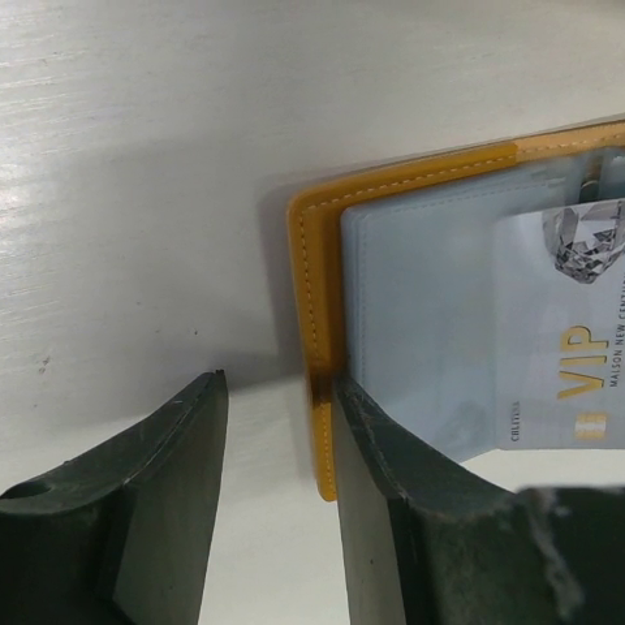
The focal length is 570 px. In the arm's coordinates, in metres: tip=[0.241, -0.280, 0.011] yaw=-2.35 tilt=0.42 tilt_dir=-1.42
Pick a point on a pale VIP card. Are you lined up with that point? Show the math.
Pale VIP card: pixel (600, 263)
Going straight down, the gripper lands at: (273, 367)
Error right in the picture ≈ 0.080 m
Error up in the picture ≈ 0.030 m
Picture right, in the arm's axes = (cos(yaw), sin(yaw)) = (cos(-2.35), sin(-2.35)) = (-0.703, -0.711)
Picture up, in the arm's axes = (-sin(yaw), cos(yaw)) = (0.711, -0.703)
Move = error right × picture right + error up × picture up = 0.080 × (-0.703, -0.711) + 0.030 × (0.711, -0.703) = (-0.035, -0.078) m
Goal = tip + move = (0.241, -0.280) + (-0.035, -0.078) = (0.206, -0.358) m
Distance to move = √((-0.035)² + (-0.078)²) = 0.085 m
Lined up (within 0.02 m)? 0.085 ≥ 0.02, so no
